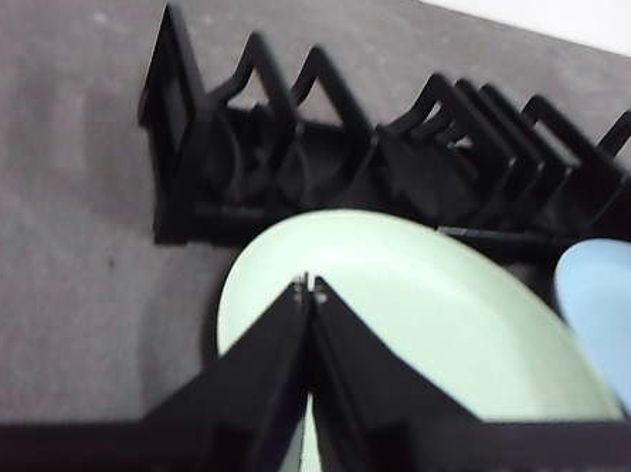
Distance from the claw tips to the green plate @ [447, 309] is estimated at 24.7 centimetres.
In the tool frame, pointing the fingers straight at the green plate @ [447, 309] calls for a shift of 7.8 centimetres to the right and 12.9 centimetres down.
